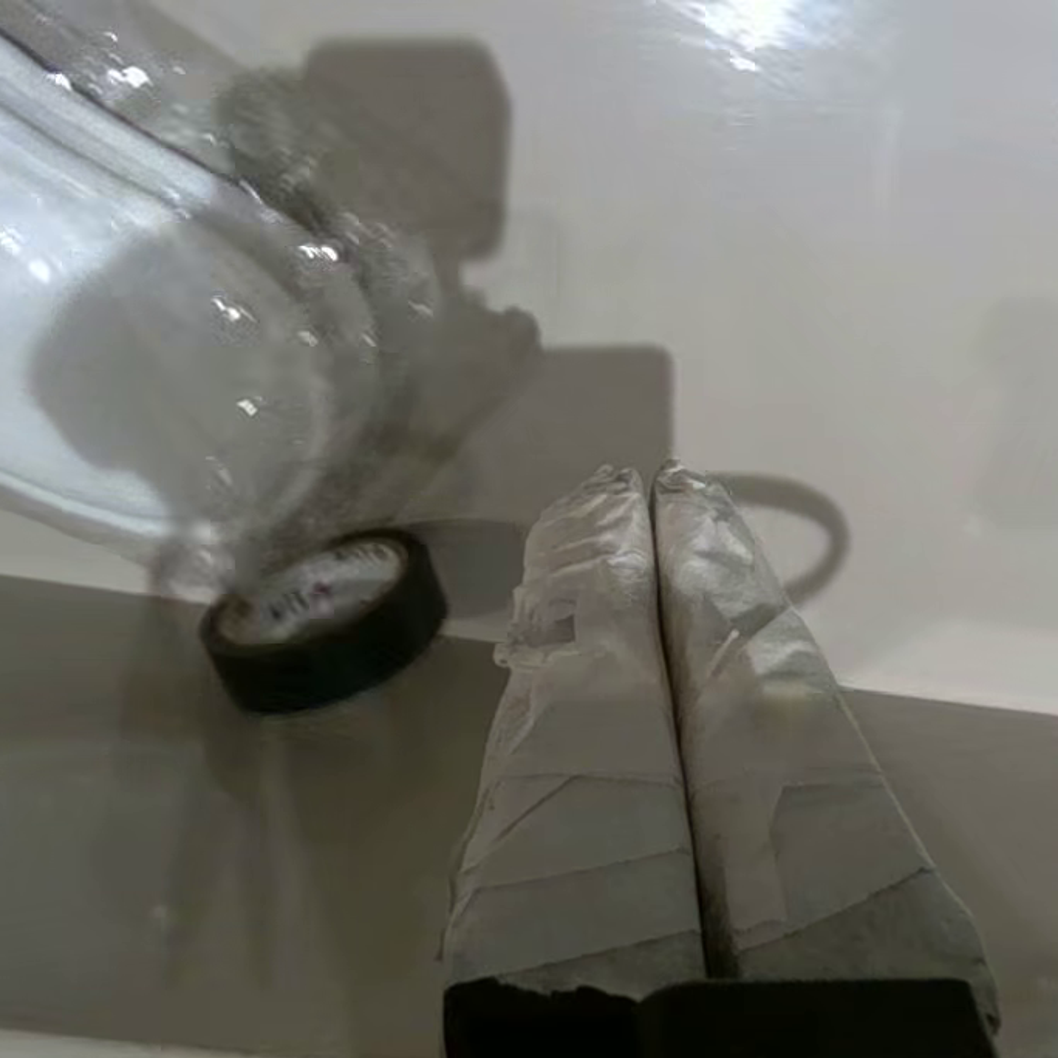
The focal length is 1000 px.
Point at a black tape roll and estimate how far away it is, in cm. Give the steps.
Position in the image: (305, 639)
Edge pixels: (222, 680), (433, 574)
Span in pixels = √((433 − 222)² + (680 − 574)²) = 236 px
Physical span ≈ 5.6 cm
Distance from the camera = focal length × physical span ÷ span in pixels = 1000 × 5.6 ÷ 236 = 23.7 cm
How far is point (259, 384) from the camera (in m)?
0.217
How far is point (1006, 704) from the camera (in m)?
0.284
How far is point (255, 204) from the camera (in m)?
0.202
